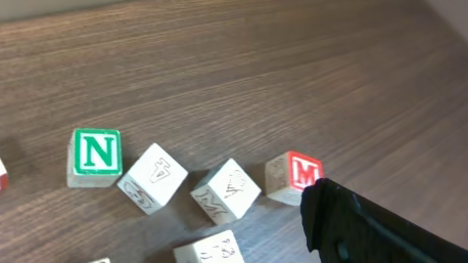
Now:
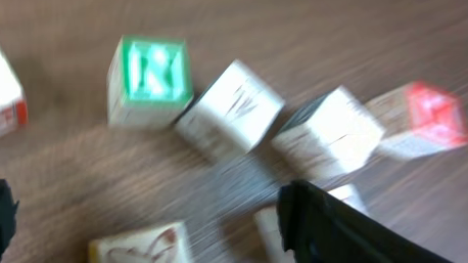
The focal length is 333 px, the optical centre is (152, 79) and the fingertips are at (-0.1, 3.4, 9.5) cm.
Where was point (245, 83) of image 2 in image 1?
[162, 157]
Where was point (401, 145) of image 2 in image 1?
[284, 197]
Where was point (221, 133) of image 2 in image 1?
[143, 194]
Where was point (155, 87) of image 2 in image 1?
[98, 162]
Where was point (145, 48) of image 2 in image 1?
[90, 136]
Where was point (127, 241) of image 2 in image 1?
out of view
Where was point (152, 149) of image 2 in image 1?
[98, 205]
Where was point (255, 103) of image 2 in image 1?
[169, 172]
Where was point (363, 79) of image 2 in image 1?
[265, 144]
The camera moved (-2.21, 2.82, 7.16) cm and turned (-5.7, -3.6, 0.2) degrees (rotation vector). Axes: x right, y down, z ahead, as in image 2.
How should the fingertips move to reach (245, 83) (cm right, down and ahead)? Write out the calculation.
Match in image 1: (162, 157)
Lens distortion: small
Corrected for the turn = (162, 157) rotated by (5.7, 3.6, -0.2) degrees = (183, 123)
Disparity in x = 183 - 245 = -62 px
Pixels from centre = 183 - 152 = 31 px
Depth = (focal length × move right - pixels from centre × move ahead) / disparity = (333 × (-2.21) - 31 × 7.16) / (-62) = (-735.93 - 221.96) / (-62) = -957.89 / (-62) = 15.4 cm
Right of the camera = (x - centre x) × depth / focal length = (245 - 152) × 15.4 / 333 = 4.3 cm
Down from the camera = (y - centre y) × depth / focal length = (83 - 79) × 15.4 / 333 = 0.2 cm
Offset = (right, down, depth) - fingertips = (4.3, 0.2, 15.4) - (-0.1, 3.4, 9.5) = (4.4, -3.2, 5.9) cm
Is that point where the fingertips would close? no
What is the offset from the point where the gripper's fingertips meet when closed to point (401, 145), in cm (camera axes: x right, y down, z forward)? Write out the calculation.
Match in image 1: (284, 197)
Lens distortion: small
Corrected for the turn = (284, 197) rotated by (5.7, 3.6, -0.2) degrees = (305, 163)
Disparity in x = 305 - 401 = -96 px
Pixels from centre = 305 - 152 = 153 px
Depth = (focal length × move right - pixels from centre × move ahead) / disparity = (333 × (-2.21) - 153 × 7.16) / (-96) = (-735.93 - 1095.48) / (-96) = -1831.41 / (-96) = 19.1 cm
Right of the camera ≈ 14.5 cm
Down from the camera ≈ 3.9 cm
Offset = (right, down, depth) - fingertips = (14.5, 3.9, 19.1) - (-0.1, 3.4, 9.5) = (14.6, 0.5, 9.6) cm
Is that point where the fingertips would close? no
